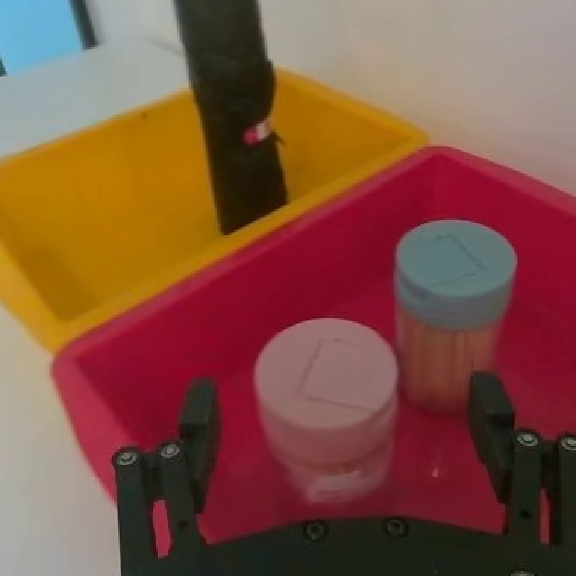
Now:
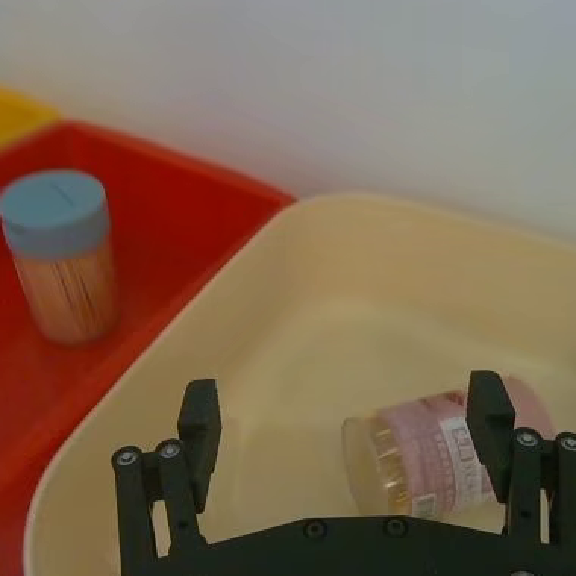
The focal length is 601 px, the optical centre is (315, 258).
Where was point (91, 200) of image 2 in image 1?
[504, 267]
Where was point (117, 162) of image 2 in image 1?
[495, 201]
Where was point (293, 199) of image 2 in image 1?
out of view
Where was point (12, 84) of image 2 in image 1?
[359, 92]
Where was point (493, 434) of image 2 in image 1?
on the gripper
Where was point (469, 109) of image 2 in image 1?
out of view
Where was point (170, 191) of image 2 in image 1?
[559, 244]
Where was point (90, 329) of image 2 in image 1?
[462, 401]
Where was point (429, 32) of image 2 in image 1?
out of view
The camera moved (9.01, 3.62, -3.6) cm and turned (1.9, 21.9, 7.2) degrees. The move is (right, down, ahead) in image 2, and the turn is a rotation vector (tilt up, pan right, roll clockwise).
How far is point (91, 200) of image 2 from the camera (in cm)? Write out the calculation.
In image 1: (504, 267)
Lens distortion: small
Without the rotation = (504, 267) rotated by (-1.9, -21.9, -7.2) degrees = (270, 278)
Disparity in x = 270 - 91 = 179 px
Pixels from centre = 270 - 315 = -45 px
Depth = (focal length · move right - pixels from centre · move ahead) / disparity = (601 · 9.01 - (-45) · (-3.6)) / 179 = (5415.01 - 162) / 179 = 5253.01 / 179 = 29.3 cm
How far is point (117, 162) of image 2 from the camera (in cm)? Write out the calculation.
In image 1: (495, 201)
Lens distortion: small
Without the rotation = (495, 201) rotated by (-1.9, -21.9, -7.2) degrees = (253, 216)
Disparity in x = 253 - 117 = 136 px
Pixels from centre = 253 - 315 = -62 px
Depth = (focal length · move right - pixels from centre · move ahead) / disparity = (601 · 9.01 - (-62) · (-3.6)) / 136 = (5415.01 - 223.2) / 136 = 5191.81 / 136 = 38.2 cm
